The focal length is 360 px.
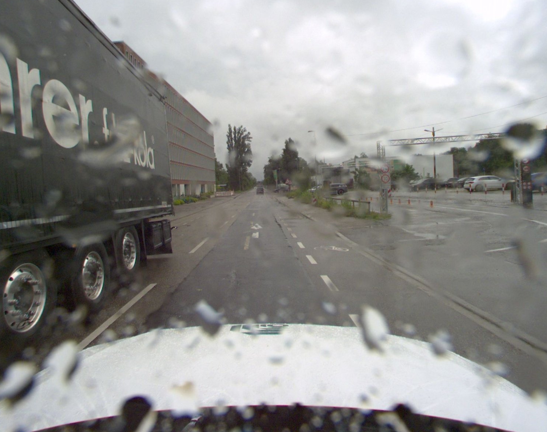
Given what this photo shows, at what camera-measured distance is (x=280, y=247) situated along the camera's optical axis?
9.01 metres

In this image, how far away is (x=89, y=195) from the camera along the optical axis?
437 cm

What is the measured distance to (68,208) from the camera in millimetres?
3756

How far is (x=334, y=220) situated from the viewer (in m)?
16.2

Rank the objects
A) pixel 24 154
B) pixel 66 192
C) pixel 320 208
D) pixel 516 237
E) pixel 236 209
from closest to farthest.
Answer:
pixel 24 154, pixel 66 192, pixel 516 237, pixel 320 208, pixel 236 209

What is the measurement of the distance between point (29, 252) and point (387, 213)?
15.4 m

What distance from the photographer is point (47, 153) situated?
3486 millimetres

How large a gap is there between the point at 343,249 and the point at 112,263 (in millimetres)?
5786

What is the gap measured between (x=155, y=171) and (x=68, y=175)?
3.75 meters

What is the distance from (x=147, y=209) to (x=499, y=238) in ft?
27.6

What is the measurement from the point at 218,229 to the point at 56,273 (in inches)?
380

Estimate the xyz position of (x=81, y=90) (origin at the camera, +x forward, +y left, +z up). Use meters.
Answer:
(4.19, 2.38, 1.52)

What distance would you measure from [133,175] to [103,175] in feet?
2.26

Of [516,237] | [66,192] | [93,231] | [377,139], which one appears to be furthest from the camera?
[377,139]

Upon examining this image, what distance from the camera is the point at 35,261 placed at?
127 inches

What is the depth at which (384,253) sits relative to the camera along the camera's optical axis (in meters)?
8.27

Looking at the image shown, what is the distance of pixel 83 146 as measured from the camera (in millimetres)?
3976

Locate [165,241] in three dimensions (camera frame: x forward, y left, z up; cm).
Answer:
(894, 274, -64)

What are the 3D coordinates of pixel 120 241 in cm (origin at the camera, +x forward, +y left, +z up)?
(522, 228, -38)

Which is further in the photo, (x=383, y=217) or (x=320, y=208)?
(x=320, y=208)

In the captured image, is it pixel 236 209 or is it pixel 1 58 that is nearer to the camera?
pixel 1 58

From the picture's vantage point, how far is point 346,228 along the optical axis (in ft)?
42.0

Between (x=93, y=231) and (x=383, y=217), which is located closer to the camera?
(x=93, y=231)
